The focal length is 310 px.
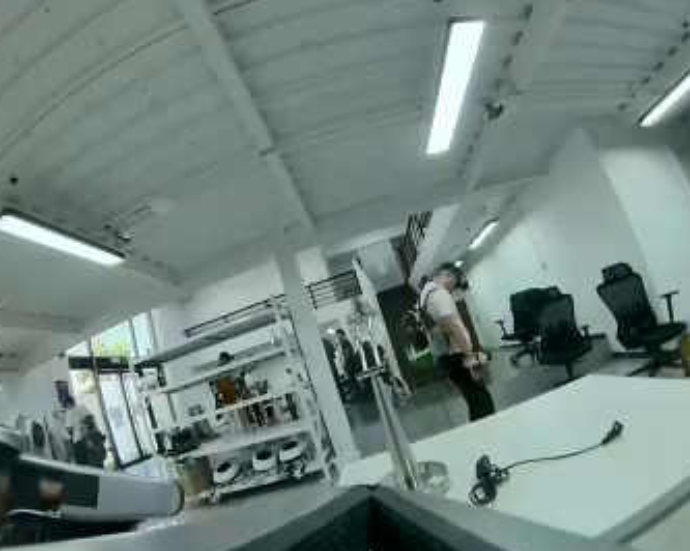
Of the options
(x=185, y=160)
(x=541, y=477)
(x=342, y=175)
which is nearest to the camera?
(x=541, y=477)

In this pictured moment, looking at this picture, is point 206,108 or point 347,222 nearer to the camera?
point 206,108

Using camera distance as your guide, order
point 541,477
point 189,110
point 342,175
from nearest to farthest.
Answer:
point 541,477 → point 189,110 → point 342,175

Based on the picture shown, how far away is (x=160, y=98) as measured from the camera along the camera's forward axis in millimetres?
1751

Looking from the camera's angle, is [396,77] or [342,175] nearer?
[396,77]

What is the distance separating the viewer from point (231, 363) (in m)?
3.116

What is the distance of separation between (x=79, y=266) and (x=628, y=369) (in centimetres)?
581.7

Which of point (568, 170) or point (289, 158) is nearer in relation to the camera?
point (289, 158)

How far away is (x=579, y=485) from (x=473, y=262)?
5508mm

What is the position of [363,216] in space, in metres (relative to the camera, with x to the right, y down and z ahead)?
(0.223, -0.726, 3.860)

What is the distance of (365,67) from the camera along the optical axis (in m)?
2.036

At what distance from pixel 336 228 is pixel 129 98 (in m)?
2.565

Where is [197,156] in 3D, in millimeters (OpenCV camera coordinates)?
(-1133, -946, 2329)

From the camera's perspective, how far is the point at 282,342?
303.8cm

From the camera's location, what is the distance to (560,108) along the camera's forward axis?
2706 mm

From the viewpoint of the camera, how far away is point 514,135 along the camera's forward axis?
3.079 m

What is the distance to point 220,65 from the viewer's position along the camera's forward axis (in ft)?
5.210

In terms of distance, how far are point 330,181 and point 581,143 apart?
283.9 centimetres

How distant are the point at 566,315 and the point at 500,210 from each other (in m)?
2.579

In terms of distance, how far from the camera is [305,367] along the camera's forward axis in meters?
3.509

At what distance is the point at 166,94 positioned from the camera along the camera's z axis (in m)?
1.742

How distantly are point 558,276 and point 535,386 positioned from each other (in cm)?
171.3

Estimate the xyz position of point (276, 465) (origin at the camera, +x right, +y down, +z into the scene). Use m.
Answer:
(-0.757, 1.968, 2.890)
